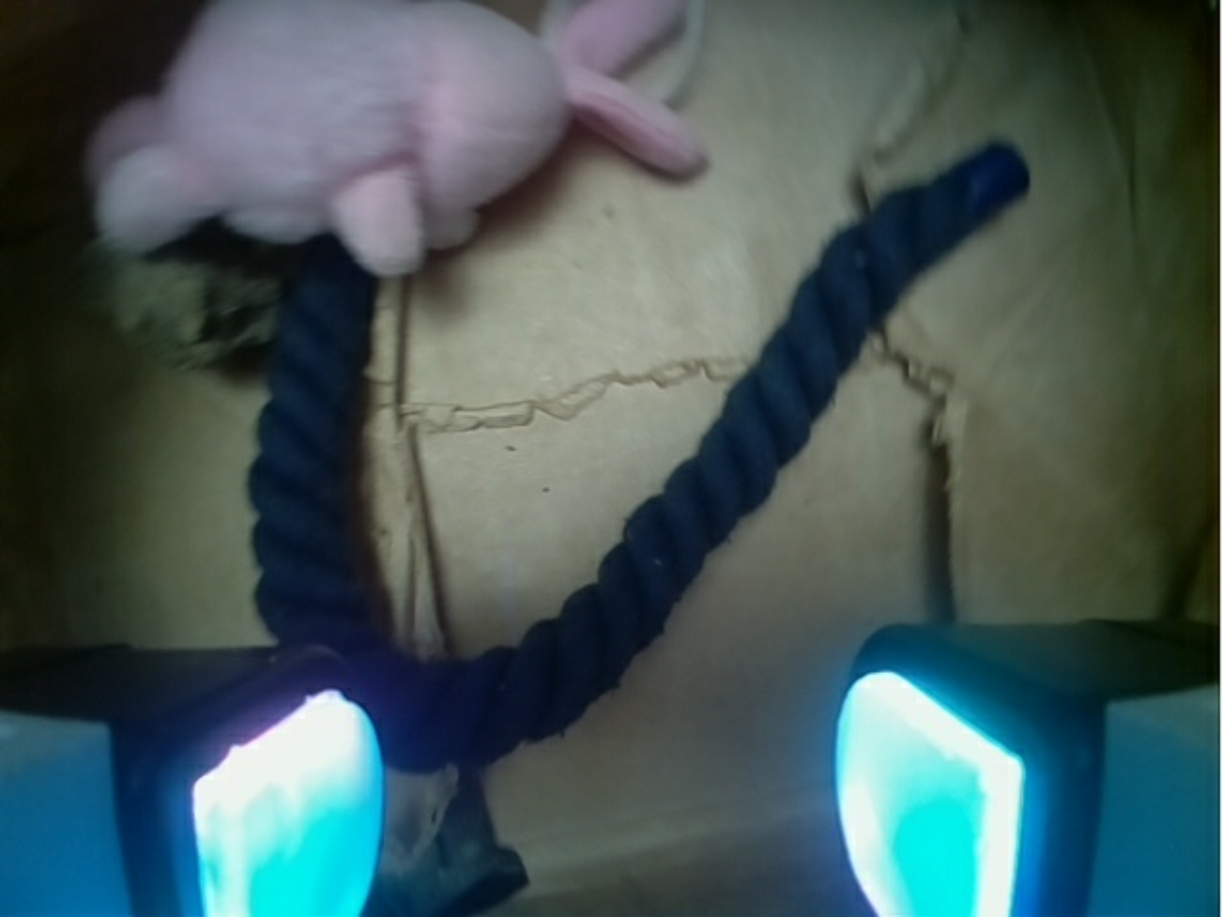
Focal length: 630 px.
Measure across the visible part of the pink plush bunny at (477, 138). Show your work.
Real size ≈ 10.4 cm
Endpoints: (92, 138), (697, 138)
Size in pixels = 697 - 92 = 605 px
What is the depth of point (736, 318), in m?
0.124
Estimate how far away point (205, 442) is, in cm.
13.0
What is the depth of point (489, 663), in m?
0.106
